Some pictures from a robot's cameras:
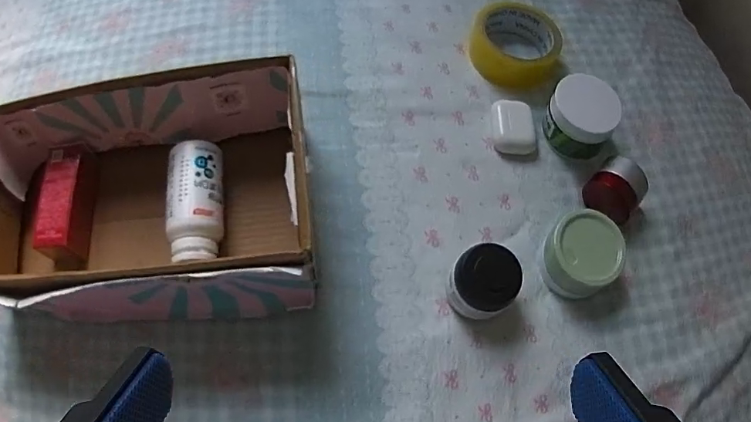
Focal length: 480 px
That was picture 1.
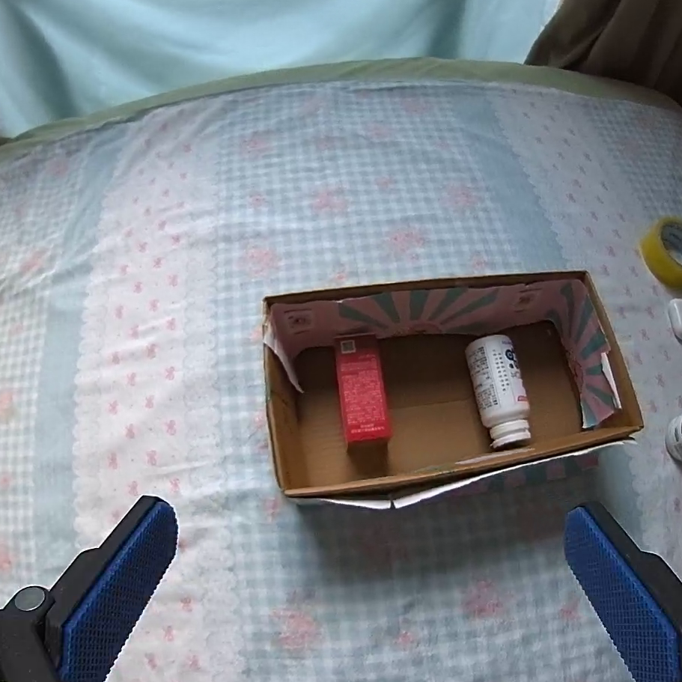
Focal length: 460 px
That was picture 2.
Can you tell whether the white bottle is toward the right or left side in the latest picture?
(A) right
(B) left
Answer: A
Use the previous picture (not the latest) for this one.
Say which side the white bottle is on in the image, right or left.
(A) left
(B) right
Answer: A
